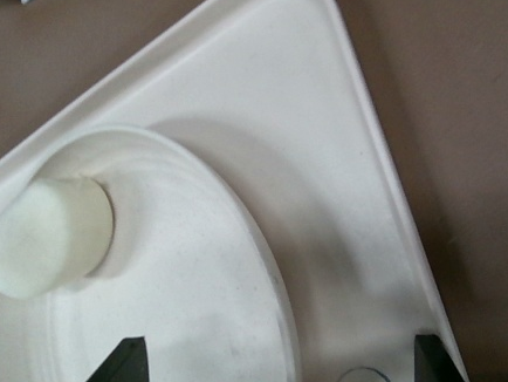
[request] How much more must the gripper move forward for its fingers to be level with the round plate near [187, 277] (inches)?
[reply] 1.8 in
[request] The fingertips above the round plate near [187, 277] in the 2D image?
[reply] no
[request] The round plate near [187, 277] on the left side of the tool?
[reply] yes
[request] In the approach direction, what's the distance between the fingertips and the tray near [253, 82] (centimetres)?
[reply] 4.8 cm
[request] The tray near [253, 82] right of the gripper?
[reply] no
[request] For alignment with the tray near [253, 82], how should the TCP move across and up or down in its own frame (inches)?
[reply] 0.6 in left, 3.8 in up
